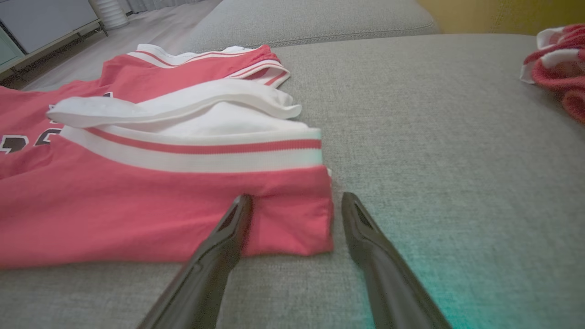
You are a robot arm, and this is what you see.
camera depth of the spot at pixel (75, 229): 9.9 centimeters.
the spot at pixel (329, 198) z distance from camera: 9.6 centimeters.
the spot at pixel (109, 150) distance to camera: 11.6 centimeters.
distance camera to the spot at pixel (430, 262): 8.4 centimeters.
